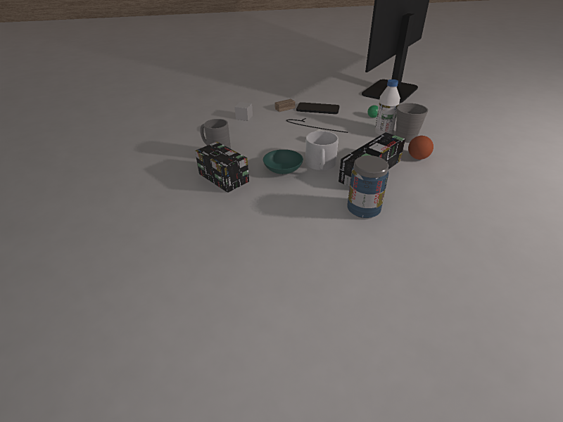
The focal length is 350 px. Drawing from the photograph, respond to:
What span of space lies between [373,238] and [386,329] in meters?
0.22

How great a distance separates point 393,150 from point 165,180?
24.04 inches

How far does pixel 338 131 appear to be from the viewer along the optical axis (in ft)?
3.76

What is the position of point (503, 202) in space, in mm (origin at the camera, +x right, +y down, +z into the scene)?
(530, -19, 834)

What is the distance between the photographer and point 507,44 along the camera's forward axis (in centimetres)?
200.8

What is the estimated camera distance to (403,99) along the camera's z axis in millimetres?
1338

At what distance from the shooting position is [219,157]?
878 mm

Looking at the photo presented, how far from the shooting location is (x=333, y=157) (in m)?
0.95

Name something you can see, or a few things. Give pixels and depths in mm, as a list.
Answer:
- monitor (394, 41): 1264 mm
- block (285, 105): 1279 mm
- ball (421, 147): 955 mm
- mug (321, 152): 908 mm

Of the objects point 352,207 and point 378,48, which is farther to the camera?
point 378,48

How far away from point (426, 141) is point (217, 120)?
1.910 feet

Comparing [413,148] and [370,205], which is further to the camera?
[413,148]

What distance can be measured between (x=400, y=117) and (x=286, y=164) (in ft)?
1.24

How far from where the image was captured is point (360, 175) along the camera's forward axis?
2.416 feet

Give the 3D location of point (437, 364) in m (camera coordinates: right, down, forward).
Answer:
(0.233, 0.230, 0.523)

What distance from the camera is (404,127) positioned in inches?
41.39

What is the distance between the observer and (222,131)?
95.6cm

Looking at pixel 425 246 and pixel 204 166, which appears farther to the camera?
pixel 204 166
